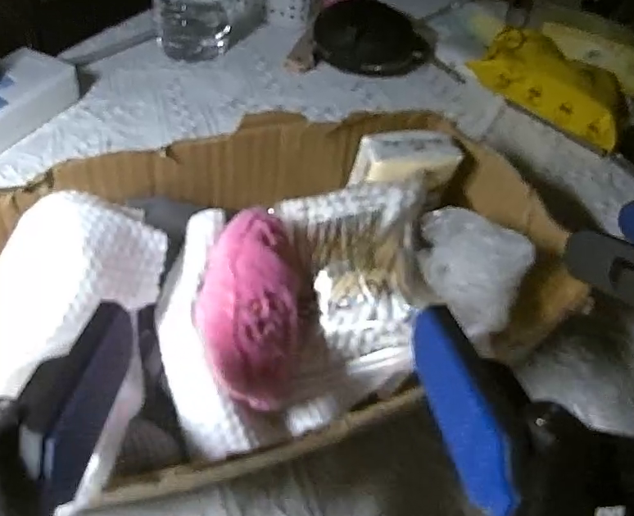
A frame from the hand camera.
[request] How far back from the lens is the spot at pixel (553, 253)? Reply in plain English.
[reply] 207 mm or so.
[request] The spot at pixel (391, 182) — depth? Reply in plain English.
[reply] 212 mm from the camera.
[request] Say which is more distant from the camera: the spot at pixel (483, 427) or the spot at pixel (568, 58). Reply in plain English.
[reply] The spot at pixel (568, 58) sits farther back.
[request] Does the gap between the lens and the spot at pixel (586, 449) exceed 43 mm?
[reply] yes
